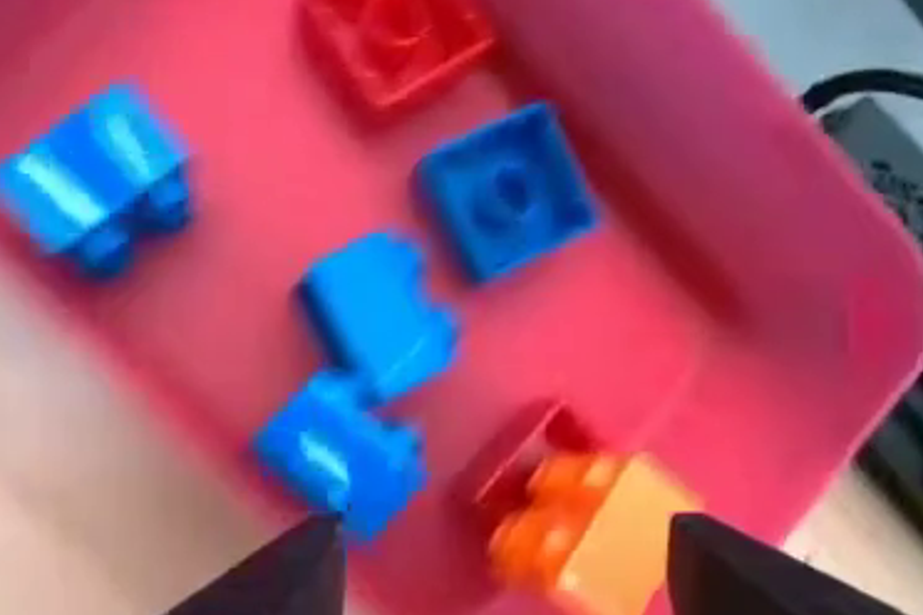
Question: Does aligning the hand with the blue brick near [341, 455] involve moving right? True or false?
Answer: False.

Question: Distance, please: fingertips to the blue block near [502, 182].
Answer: 0.102 meters.

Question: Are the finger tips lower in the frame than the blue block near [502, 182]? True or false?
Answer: True.

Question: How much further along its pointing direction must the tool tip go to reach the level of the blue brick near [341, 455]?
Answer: 0.053 meters.

